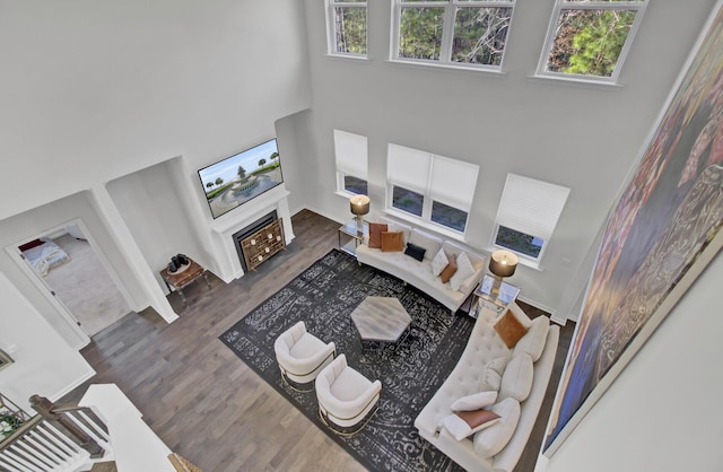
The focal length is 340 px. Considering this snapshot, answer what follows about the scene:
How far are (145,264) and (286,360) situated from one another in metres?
2.99

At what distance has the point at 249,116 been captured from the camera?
20.1 ft

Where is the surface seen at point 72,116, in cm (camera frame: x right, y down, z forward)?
(-349, -144, 416)

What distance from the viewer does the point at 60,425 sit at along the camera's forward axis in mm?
3764

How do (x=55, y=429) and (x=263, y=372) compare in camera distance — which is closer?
(x=55, y=429)

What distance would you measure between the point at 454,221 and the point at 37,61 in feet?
20.5

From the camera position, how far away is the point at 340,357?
4.73 metres

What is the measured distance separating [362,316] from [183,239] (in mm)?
3862

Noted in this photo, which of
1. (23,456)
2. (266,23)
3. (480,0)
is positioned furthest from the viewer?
(266,23)

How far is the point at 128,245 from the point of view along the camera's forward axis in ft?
17.5

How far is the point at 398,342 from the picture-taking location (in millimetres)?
5648

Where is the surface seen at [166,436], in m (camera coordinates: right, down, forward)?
(-2.64, 2.71, 4.66)

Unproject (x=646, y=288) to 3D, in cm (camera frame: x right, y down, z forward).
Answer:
(107, 20, 129)

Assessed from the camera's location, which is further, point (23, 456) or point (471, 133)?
point (471, 133)

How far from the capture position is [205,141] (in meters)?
5.65

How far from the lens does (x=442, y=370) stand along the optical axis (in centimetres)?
529

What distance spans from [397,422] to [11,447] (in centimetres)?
430

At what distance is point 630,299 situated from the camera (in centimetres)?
149

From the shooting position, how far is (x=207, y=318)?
6258 millimetres

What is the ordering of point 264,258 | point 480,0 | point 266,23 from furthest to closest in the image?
point 264,258
point 266,23
point 480,0

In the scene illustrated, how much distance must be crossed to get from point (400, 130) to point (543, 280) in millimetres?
3586

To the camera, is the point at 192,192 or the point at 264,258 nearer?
the point at 192,192

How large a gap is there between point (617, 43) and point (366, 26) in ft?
11.9
